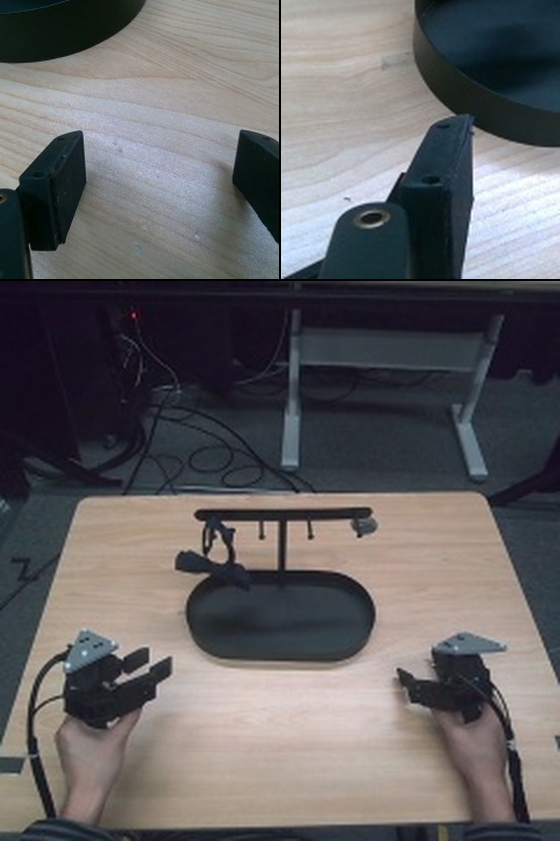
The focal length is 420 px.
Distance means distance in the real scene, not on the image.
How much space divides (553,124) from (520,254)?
0.07 m

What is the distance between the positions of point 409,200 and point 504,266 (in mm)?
119

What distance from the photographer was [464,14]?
276 mm

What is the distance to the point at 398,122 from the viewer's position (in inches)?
8.75

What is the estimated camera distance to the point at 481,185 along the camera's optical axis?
0.20m

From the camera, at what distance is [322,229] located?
18.7cm

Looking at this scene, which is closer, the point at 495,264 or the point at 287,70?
the point at 495,264

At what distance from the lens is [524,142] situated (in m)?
0.22

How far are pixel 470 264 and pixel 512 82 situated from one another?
0.11 m

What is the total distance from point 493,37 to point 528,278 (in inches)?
6.05

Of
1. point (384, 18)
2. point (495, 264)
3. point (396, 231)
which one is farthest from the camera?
point (384, 18)

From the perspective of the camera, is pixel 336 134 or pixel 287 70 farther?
pixel 287 70

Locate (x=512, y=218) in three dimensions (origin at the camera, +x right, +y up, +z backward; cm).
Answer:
(4.3, -3.7, -19.3)

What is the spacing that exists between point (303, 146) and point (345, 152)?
1.9 cm

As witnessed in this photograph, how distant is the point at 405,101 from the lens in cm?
23.1

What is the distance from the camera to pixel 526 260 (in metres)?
0.18

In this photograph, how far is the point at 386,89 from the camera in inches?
9.25

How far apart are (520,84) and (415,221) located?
18.3 cm

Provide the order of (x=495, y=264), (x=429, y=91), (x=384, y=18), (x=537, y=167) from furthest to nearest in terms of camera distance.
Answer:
(x=384, y=18), (x=429, y=91), (x=537, y=167), (x=495, y=264)

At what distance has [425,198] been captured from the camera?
0.07 metres

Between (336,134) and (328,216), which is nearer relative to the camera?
(328,216)

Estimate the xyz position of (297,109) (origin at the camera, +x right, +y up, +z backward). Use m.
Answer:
(-0.059, 0.015, -0.224)

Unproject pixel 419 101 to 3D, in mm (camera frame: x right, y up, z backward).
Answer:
(0, 21, -232)
